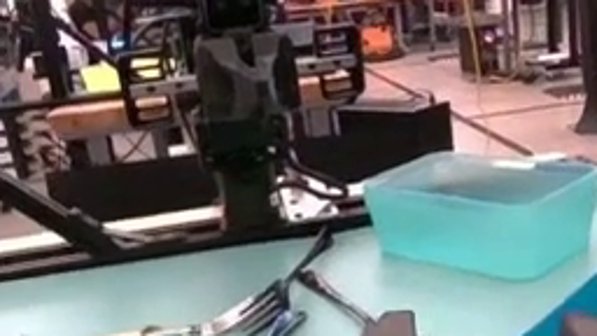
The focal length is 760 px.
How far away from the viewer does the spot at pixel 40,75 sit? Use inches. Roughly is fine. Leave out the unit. 98
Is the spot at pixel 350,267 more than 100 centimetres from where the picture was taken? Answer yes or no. no
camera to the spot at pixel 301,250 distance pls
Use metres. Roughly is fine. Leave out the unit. 0.73
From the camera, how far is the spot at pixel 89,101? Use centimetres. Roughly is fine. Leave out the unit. 218
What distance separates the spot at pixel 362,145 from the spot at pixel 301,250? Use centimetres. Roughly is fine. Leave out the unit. 171
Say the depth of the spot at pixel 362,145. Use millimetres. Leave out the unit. 2426
